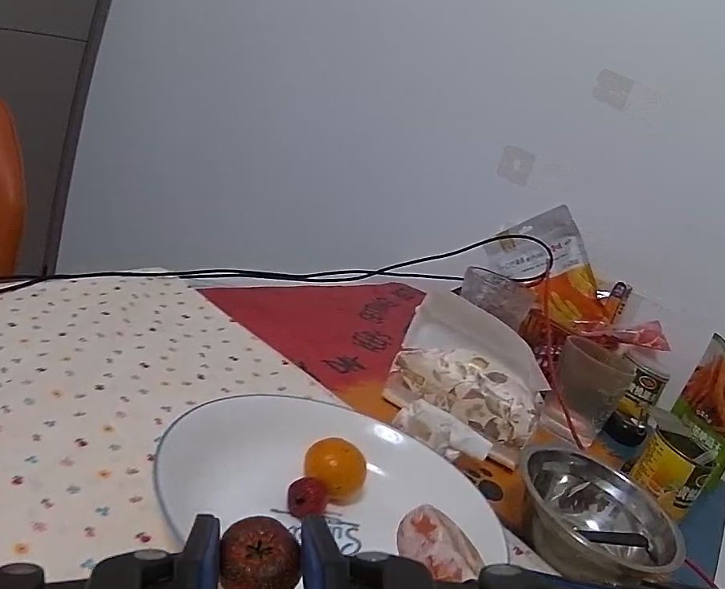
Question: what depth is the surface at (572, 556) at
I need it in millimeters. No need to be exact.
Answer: 351 millimeters

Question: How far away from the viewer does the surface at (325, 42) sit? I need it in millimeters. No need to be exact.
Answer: 1119 millimeters

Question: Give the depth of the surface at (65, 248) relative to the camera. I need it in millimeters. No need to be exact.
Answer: 1723 millimeters

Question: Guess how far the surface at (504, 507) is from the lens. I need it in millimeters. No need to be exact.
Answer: 436 millimeters

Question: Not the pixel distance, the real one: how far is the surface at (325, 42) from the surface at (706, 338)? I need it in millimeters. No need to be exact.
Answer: 859 millimeters

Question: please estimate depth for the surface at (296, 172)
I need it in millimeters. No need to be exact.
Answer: 1173 millimeters

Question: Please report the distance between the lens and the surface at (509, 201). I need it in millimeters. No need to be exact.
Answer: 927 millimeters

